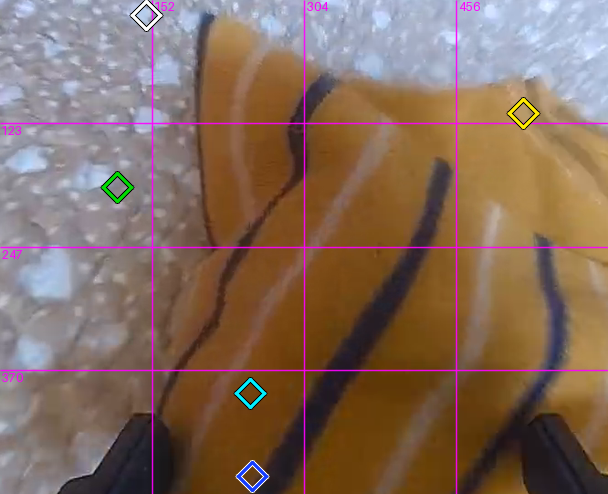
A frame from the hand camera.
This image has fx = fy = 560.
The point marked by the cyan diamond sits 4.8 inches from the camera.
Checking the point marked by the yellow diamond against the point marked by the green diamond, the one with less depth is the point marked by the green diamond.
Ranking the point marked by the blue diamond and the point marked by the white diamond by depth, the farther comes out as the point marked by the white diamond.
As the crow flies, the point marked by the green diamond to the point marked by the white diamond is 3.9 inches.
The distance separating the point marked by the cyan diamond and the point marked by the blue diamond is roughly 0.7 inches.
